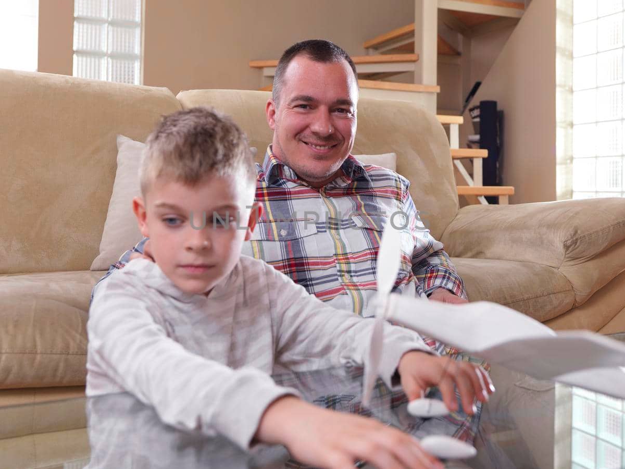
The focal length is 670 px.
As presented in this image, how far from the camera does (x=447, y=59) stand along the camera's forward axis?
5353 mm

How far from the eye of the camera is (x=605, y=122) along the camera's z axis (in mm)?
4122

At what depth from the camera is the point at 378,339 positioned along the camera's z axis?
1.39ft

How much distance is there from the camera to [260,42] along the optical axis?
15.6 ft

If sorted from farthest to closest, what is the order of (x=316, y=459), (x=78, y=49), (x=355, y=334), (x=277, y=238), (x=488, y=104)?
(x=488, y=104)
(x=78, y=49)
(x=277, y=238)
(x=355, y=334)
(x=316, y=459)

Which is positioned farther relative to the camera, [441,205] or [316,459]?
[441,205]

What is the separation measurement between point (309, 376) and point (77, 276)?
0.91 meters

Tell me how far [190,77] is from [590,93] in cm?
261

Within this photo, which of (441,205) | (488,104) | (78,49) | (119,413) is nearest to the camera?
(119,413)

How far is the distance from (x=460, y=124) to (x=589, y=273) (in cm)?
363

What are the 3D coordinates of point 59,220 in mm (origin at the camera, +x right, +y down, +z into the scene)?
(-618, -35, 1630)

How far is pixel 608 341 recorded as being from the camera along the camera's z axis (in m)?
0.39

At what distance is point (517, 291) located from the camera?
1619 mm

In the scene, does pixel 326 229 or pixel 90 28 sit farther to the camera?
pixel 90 28

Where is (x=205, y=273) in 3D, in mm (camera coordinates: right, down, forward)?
(-100, 36, 626)

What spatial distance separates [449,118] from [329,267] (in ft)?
9.11

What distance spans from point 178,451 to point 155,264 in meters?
0.21

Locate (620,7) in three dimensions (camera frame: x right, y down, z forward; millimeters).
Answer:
(1836, -1354, 3978)

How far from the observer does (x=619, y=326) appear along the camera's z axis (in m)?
1.89

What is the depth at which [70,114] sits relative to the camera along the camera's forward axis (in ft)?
5.60

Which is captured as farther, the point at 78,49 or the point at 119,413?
the point at 78,49

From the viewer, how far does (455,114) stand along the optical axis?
217 inches

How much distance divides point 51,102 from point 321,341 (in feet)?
4.15
